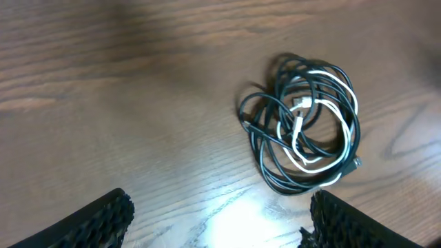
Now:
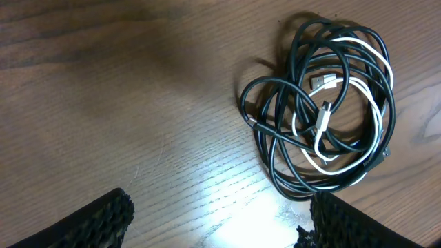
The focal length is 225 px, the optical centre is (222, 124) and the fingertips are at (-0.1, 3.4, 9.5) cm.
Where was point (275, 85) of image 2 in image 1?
[264, 102]
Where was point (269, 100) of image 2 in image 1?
[260, 112]
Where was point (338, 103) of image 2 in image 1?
[310, 114]
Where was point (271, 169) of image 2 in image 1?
[261, 165]
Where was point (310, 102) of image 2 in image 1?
[289, 112]
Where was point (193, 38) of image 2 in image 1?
[208, 66]
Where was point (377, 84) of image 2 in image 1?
[345, 107]
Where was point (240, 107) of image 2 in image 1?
[239, 115]
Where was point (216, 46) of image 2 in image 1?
[223, 72]
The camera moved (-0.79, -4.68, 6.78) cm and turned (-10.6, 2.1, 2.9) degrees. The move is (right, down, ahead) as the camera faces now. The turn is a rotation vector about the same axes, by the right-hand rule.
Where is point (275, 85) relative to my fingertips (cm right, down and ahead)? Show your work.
Same point in image 1: (264, 102)
Lens distortion: small
With the camera's turn undone = (264, 102) rotated by (10.6, -2.1, -2.9) degrees = (255, 57)
Disparity in y = 57 - 85 = -28 px
Pixels from centre = 57 - 124 = -67 px
Depth = (focal length · move down - pixels from centre · move ahead) / disparity = (225 · (-4.68) - (-67) · 6.78) / (-28) = (-1053 - (-454.26)) / (-28) = -598.74 / (-28) = 21.4 cm
Right of the camera = (x - centre x) · depth / focal length = (275 - 222) · 21.4 / 225 = 5.0 cm
Down from the camera = (y - centre y) · depth / focal length = (85 - 124) · 21.4 / 225 = -3.7 cm
From the fingertips = (right, down, depth) - fingertips = (5.0, -3.7, 21.4) - (-0.1, 3.4, 9.5) = (5.1, -7.1, 11.9) cm
Would closing now pinch that exact spot? no
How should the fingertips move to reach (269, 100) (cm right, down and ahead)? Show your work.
Same point in image 1: (260, 112)
Lens distortion: small
With the camera's turn undone = (260, 112) rotated by (10.6, -2.1, -2.9) degrees = (251, 68)
Disparity in y = 68 - 100 = -32 px
Pixels from centre = 68 - 124 = -56 px
Depth = (focal length · move down - pixels from centre · move ahead) / disparity = (225 · (-4.68) - (-56) · 6.78) / (-32) = (-1053 - (-379.68)) / (-32) = -673.32 / (-32) = 21.0 cm
Right of the camera = (x - centre x) · depth / focal length = (269 - 222) · 21.0 / 225 = 4.4 cm
Down from the camera = (y - centre y) · depth / focal length = (100 - 124) · 21.0 / 225 = -2.2 cm
From the fingertips = (right, down, depth) - fingertips = (4.4, -2.2, 21.0) - (-0.1, 3.4, 9.5) = (4.5, -5.6, 11.5) cm
Would closing now pinch that exact spot? no
